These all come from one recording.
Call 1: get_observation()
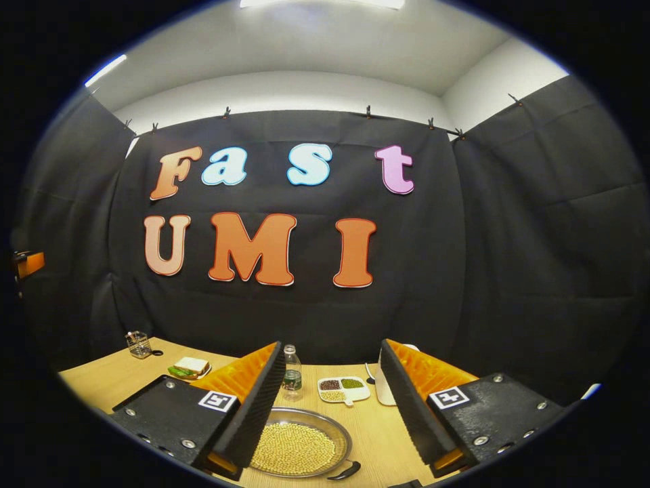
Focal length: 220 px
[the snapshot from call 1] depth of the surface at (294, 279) 766 mm
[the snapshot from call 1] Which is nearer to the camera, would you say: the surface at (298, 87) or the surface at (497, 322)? The surface at (497, 322)
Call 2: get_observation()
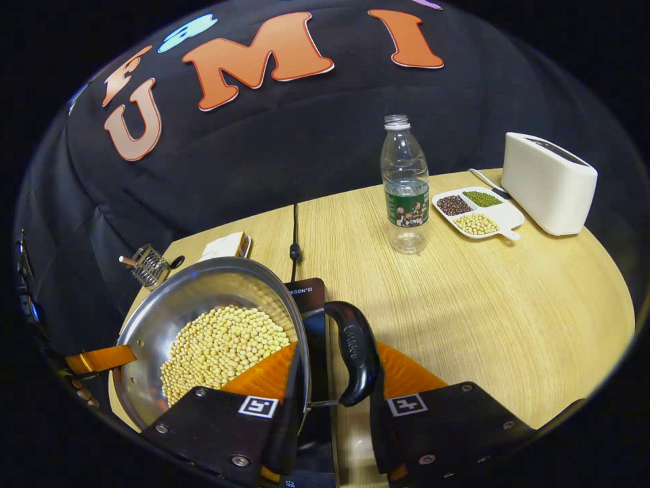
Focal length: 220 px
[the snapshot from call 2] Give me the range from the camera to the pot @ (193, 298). 220 mm
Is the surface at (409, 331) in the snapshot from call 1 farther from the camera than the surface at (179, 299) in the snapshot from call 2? Yes
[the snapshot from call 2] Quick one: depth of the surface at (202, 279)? 215 mm
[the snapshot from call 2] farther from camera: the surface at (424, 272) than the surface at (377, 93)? No
